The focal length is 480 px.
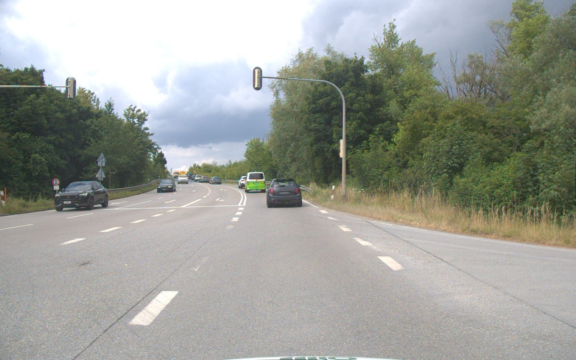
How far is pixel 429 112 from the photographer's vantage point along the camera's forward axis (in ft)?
118

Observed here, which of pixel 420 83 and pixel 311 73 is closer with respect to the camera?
pixel 420 83

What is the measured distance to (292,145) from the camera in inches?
1822

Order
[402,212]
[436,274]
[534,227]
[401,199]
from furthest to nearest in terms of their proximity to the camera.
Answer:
[401,199], [402,212], [534,227], [436,274]

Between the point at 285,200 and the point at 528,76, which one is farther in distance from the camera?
the point at 528,76

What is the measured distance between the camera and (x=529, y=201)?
1507 cm

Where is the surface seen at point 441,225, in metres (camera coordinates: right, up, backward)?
(4.76, -1.47, -15.47)

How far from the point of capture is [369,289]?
6733mm

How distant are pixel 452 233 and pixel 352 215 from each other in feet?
17.1

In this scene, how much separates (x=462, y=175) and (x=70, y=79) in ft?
59.8

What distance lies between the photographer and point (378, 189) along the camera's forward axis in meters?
23.8

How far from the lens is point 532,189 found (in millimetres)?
15523

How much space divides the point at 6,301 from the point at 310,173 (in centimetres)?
4064

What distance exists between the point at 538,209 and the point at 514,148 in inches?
388

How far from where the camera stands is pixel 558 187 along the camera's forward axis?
568 inches

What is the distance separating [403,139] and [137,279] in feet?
84.8

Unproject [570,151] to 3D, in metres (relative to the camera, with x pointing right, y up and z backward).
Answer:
(9.11, 0.78, -15.88)

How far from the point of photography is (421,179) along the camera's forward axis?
22974 mm

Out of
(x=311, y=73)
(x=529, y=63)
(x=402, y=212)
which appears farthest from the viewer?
(x=311, y=73)

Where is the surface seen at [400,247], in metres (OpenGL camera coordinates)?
(2.36, -1.48, -10.67)

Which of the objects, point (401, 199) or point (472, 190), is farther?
point (401, 199)

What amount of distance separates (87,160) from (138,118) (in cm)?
1840

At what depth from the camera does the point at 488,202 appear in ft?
50.4
